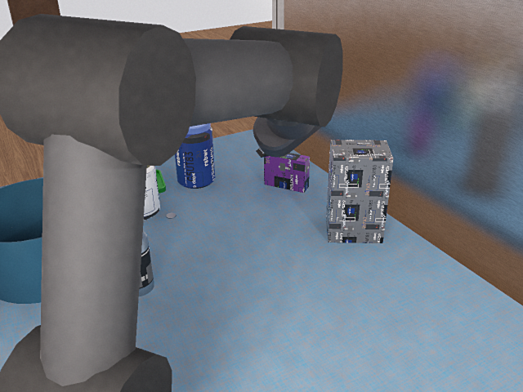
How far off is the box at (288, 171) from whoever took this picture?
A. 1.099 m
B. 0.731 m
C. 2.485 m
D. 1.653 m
A.
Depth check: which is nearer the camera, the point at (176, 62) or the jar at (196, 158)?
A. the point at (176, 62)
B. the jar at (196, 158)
A.
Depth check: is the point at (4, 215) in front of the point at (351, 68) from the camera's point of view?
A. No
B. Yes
B.
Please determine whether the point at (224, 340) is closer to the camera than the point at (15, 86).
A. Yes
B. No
B.
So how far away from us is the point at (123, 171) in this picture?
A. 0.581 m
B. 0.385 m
B.
